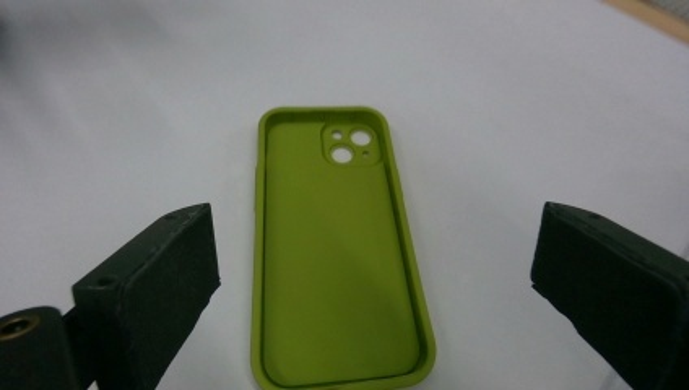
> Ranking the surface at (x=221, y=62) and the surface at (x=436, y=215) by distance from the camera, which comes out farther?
the surface at (x=221, y=62)
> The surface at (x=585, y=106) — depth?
~25.2cm
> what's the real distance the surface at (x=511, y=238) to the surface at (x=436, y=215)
~4.1cm
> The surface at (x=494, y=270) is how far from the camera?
~17.7cm
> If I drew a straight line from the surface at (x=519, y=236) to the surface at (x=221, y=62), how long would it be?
~21.9cm
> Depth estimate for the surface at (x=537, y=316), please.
~16.6cm
